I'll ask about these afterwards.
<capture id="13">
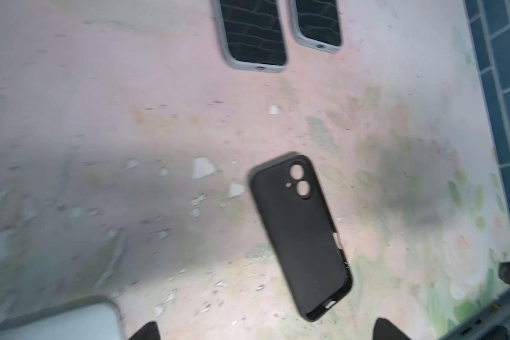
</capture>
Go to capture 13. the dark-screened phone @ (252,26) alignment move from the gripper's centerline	left by 1.0 cm, up by 13.8 cm
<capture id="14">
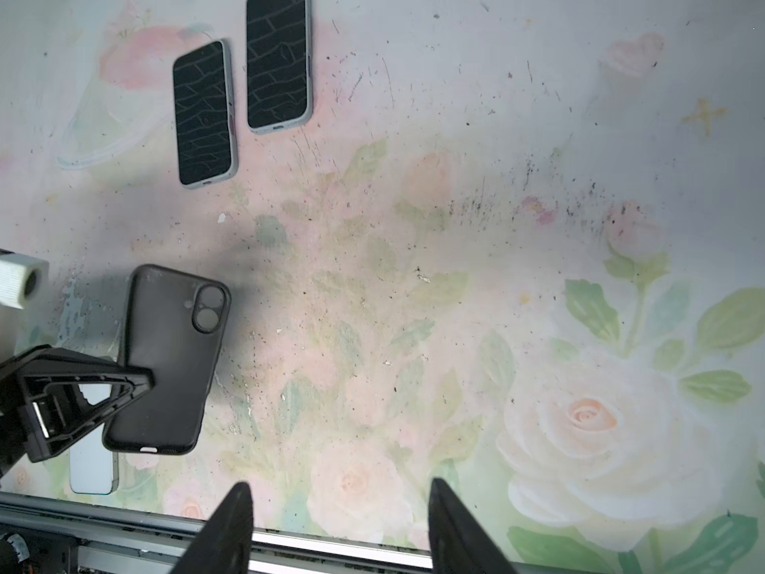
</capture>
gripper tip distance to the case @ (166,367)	21.9 cm
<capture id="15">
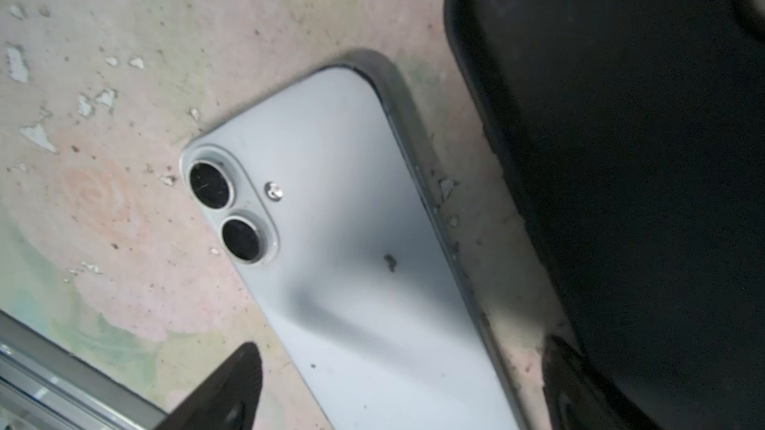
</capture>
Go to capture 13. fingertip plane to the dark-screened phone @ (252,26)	21.6 cm
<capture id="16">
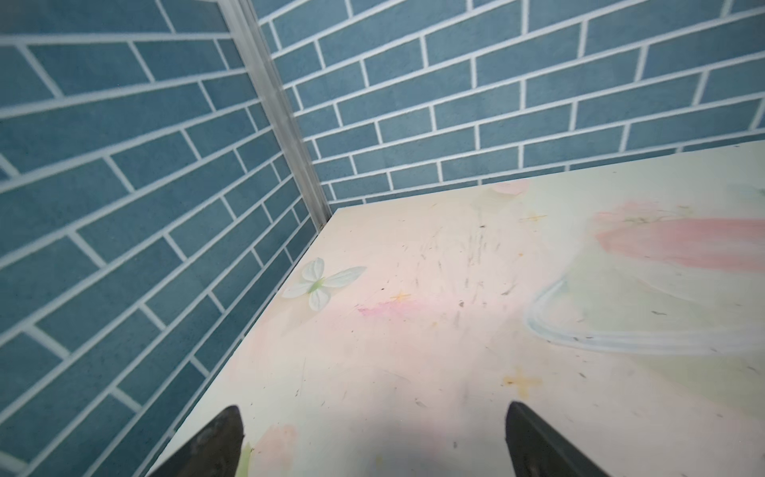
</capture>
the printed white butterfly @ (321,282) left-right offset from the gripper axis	left by 6.5 cm
